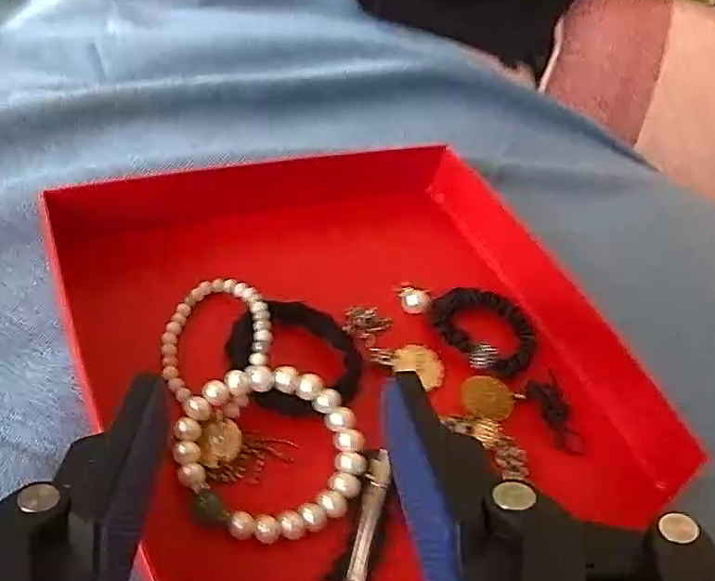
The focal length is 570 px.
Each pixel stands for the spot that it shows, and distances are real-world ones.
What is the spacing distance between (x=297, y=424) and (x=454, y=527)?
14.9cm

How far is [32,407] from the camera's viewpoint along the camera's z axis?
0.627 ft

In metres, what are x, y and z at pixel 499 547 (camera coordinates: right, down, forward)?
(0.021, 0.037, 0.075)

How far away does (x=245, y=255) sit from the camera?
0.893 feet

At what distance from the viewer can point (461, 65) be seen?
44.9cm

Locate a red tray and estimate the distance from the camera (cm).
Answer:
(245, 194), 28.1 cm

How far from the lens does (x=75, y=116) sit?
0.296 metres

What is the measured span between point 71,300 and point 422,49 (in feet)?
1.119

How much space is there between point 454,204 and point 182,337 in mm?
186

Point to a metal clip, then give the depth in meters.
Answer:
[366,521], 0.196 meters

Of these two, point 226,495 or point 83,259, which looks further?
point 83,259

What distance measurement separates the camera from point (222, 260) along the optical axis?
0.871 feet

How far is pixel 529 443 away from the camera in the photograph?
9.78 inches

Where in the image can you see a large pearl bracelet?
[329,417]

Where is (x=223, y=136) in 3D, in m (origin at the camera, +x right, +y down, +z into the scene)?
(-0.083, -0.096, 0.339)

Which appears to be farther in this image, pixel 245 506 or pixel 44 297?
pixel 44 297

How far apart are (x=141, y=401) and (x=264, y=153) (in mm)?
253

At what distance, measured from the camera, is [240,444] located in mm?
202

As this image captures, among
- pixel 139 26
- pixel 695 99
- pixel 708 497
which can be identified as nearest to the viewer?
pixel 708 497

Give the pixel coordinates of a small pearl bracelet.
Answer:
(179, 323)

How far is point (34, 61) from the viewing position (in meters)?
0.338
